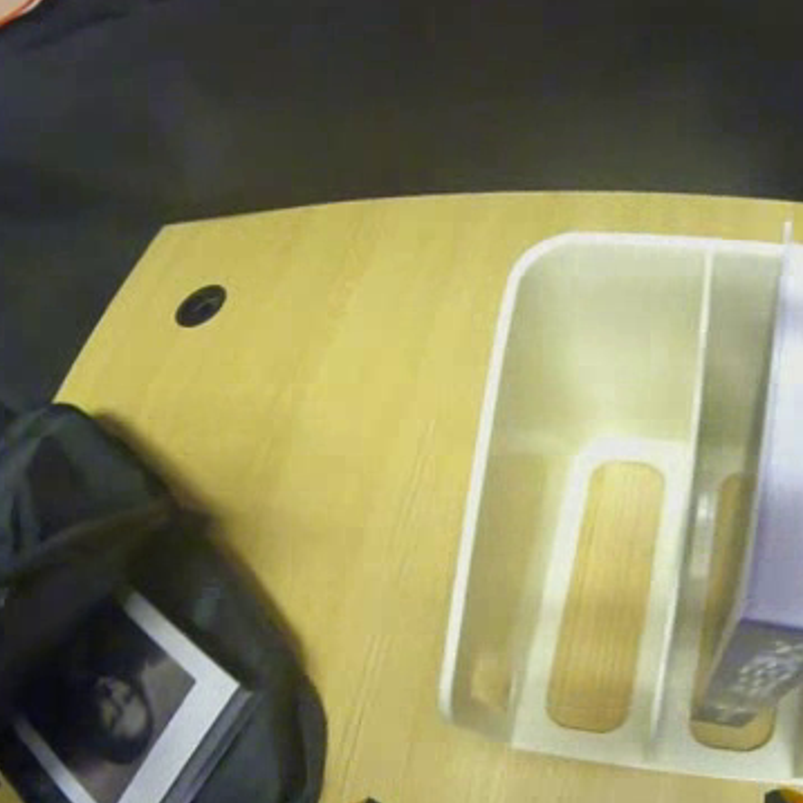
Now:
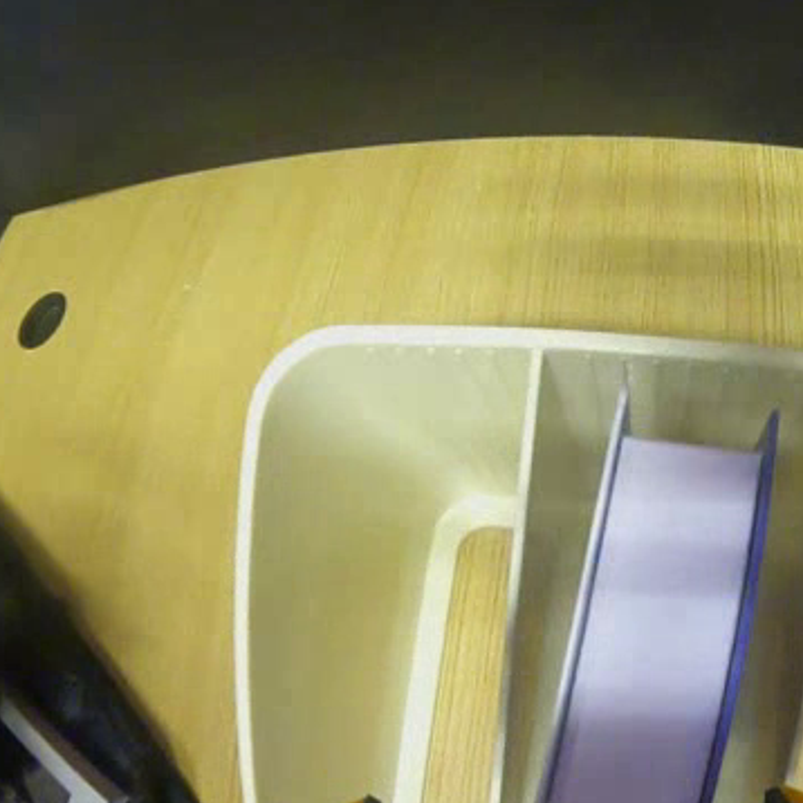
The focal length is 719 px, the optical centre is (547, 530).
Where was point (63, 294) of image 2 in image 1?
[223, 287]
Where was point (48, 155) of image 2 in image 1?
[231, 161]
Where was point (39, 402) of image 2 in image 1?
[194, 370]
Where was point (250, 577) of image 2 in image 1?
[495, 398]
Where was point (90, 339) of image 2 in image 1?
[250, 323]
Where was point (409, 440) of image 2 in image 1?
[581, 372]
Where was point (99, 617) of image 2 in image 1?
[245, 535]
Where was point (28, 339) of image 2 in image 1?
[185, 320]
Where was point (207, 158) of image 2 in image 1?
[369, 187]
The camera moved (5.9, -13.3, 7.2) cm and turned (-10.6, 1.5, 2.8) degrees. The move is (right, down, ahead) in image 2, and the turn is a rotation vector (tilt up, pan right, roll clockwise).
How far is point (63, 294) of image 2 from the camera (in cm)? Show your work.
Same point in image 1: (223, 287)
Lens distortion: too large to triangulate
Depth by eye ≈ 47.4 cm
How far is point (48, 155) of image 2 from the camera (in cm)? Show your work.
Same point in image 1: (231, 161)
Lens distortion: too large to triangulate
Depth by eye ≈ 38.4 cm
